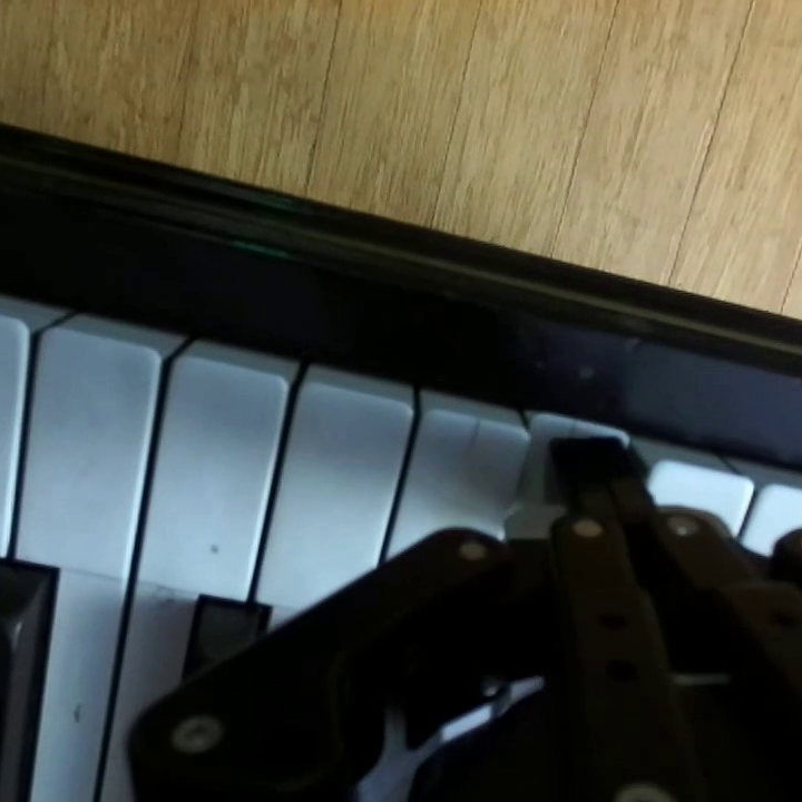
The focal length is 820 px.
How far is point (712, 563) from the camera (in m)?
0.117
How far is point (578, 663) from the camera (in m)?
0.089
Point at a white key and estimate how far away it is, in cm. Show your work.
Position in the image: (350, 432)
Edges: (280, 482), (392, 506)
Apparent size = sqrt((392 - 280)^2 + (506 - 482)^2) = 115 px
True size ≈ 2.2 cm
Depth = focal length * true size / apparent size = 820 * 2.2 / 115 = 15.7 cm
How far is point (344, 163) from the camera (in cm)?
87.4
